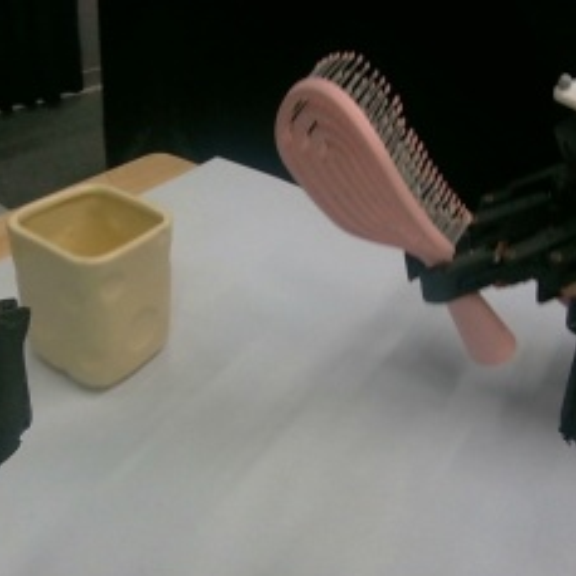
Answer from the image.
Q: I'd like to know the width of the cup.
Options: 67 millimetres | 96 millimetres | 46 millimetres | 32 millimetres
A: 96 millimetres
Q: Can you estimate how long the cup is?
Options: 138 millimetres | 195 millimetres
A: 138 millimetres
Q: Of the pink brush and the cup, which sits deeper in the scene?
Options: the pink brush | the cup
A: the cup
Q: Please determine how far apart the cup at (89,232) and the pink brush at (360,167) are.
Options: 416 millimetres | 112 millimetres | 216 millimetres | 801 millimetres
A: 216 millimetres
